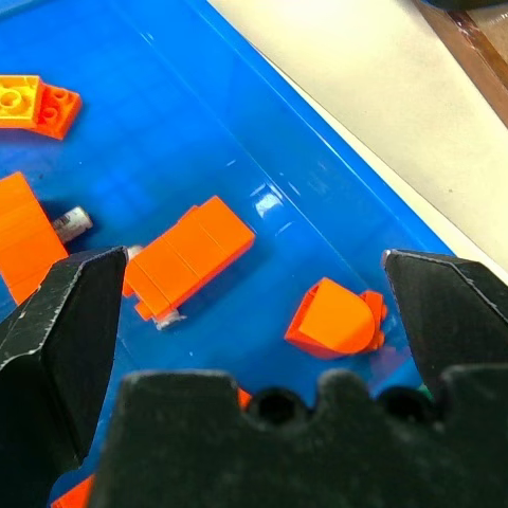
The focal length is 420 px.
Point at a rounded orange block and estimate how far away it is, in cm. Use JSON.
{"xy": [334, 319], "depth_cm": 18.5}
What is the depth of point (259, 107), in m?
0.219
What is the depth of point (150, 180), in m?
0.243
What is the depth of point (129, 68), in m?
0.273
